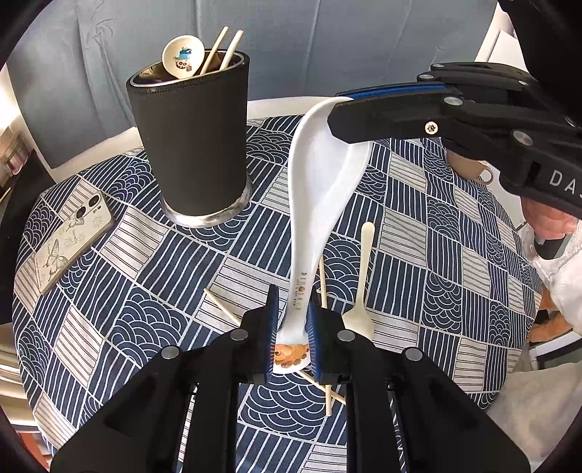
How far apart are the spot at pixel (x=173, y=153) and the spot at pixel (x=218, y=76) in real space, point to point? Measured in 3D, the distance from the spot at pixel (x=173, y=153) to the spot at pixel (x=218, y=76) is 7.1 cm.
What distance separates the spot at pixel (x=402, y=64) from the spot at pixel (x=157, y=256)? A string stretched from the spot at pixel (x=402, y=64) to the spot at pixel (x=157, y=256) would measure 61.7 cm.
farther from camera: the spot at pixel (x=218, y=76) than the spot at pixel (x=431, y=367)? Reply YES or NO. YES
